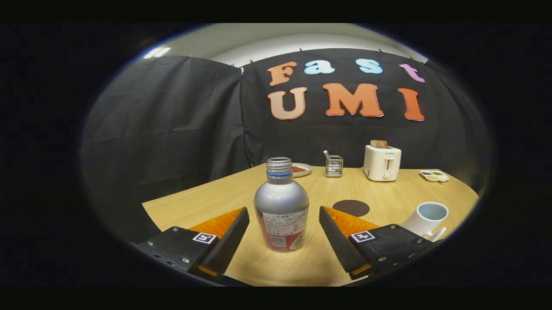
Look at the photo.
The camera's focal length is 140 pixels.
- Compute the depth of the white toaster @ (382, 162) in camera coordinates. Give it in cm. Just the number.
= 40.2
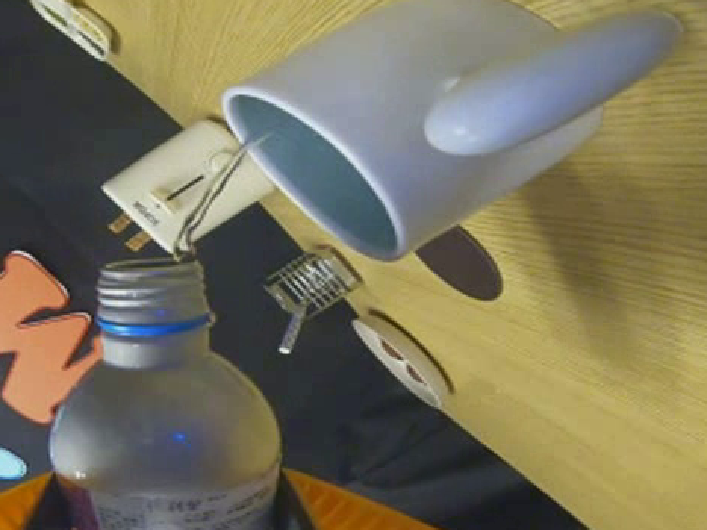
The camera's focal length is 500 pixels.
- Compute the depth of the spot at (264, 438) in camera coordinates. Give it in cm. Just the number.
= 11.5
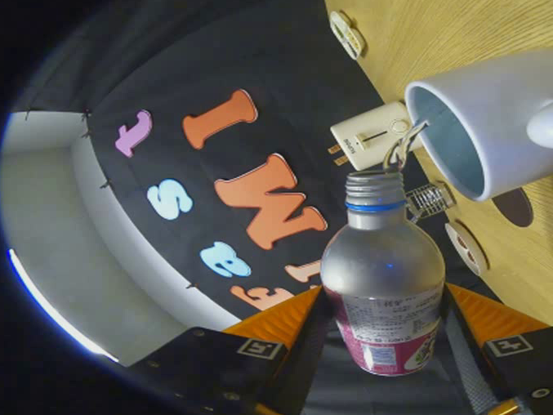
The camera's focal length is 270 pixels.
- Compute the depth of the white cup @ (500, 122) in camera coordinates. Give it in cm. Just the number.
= 5.5
